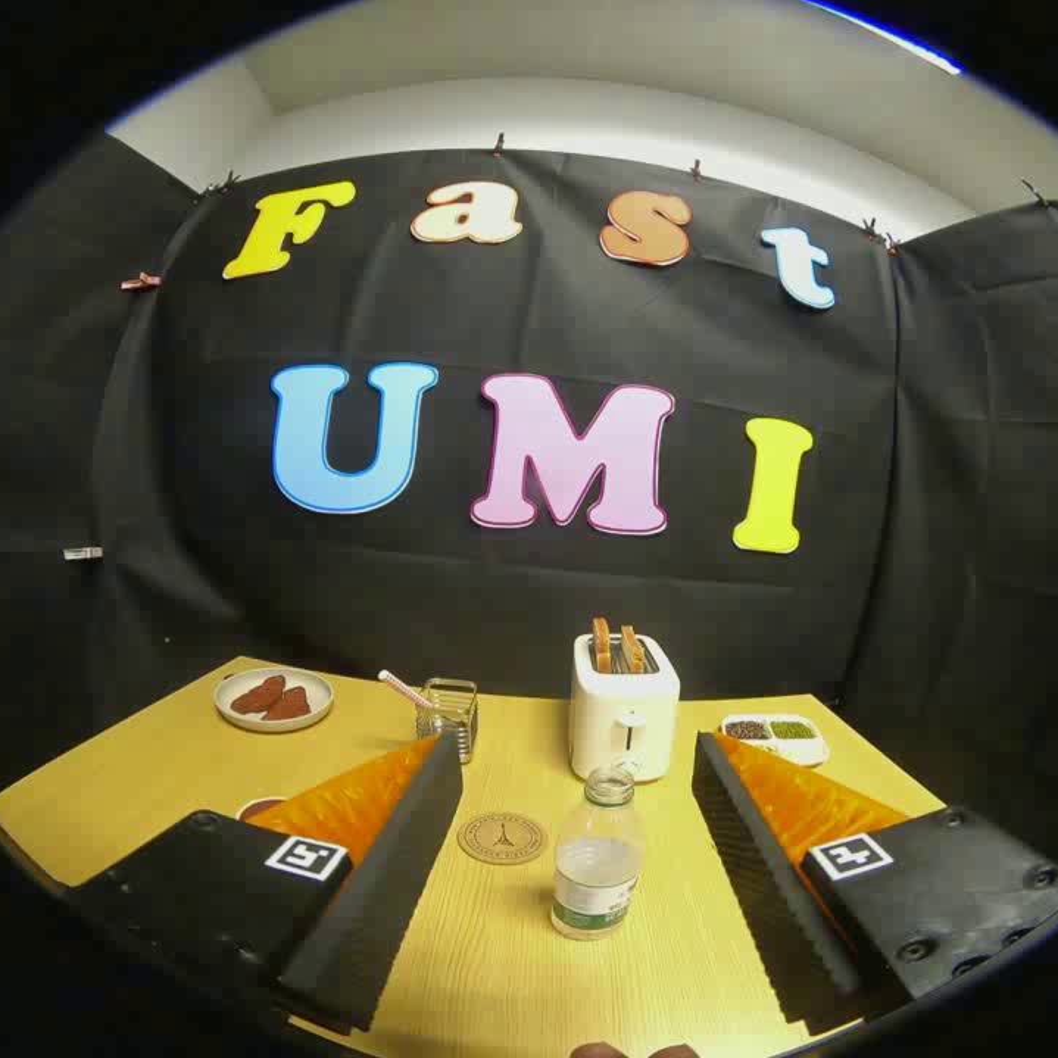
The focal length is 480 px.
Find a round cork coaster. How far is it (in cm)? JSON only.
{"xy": [499, 835], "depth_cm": 39.5}
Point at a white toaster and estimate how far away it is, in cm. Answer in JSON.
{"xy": [624, 702], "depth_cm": 50.1}
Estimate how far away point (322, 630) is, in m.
0.80
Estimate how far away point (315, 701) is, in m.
0.62
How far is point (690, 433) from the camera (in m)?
0.82
